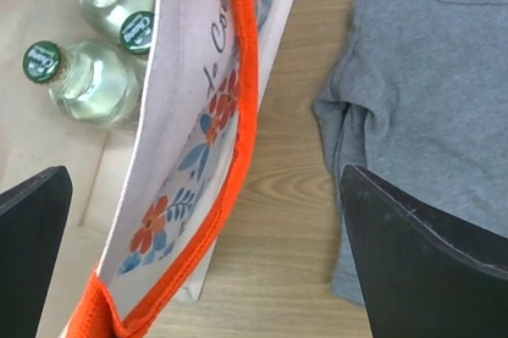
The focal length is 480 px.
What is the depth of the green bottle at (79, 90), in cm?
33.8
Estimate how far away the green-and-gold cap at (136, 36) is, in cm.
28.6
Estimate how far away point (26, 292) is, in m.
0.12
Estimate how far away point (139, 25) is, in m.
0.28
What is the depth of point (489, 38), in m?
0.37
